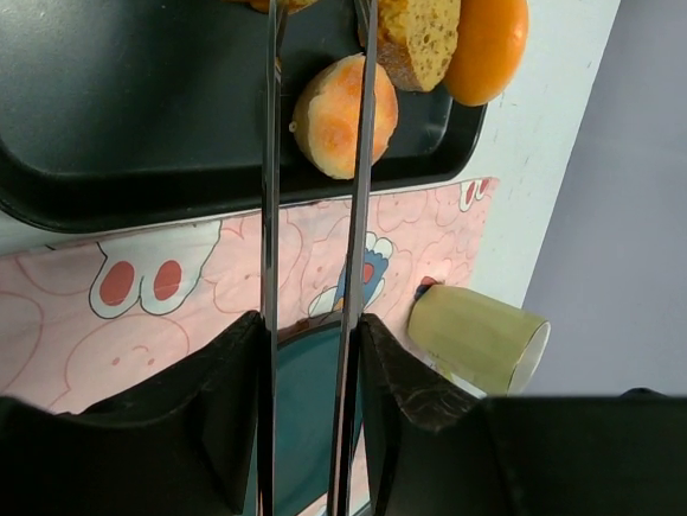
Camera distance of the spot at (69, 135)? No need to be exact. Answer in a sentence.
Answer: The spot at (69, 135) has a depth from the camera of 175 millimetres.
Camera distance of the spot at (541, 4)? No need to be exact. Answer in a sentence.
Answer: The spot at (541, 4) has a depth from the camera of 437 millimetres.
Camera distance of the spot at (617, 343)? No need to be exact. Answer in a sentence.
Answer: The spot at (617, 343) has a depth from the camera of 735 millimetres.
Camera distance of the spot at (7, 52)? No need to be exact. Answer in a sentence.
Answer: The spot at (7, 52) has a depth from the camera of 153 millimetres.
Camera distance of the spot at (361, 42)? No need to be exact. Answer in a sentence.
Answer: The spot at (361, 42) has a depth from the camera of 271 millimetres.
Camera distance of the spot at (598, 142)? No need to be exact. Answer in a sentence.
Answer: The spot at (598, 142) has a depth from the camera of 701 millimetres.
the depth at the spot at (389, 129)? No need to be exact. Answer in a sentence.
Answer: The distance from the camera to the spot at (389, 129) is 269 millimetres.
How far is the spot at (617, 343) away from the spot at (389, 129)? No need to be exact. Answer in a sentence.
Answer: The Euclidean distance from the spot at (617, 343) to the spot at (389, 129) measures 651 millimetres.
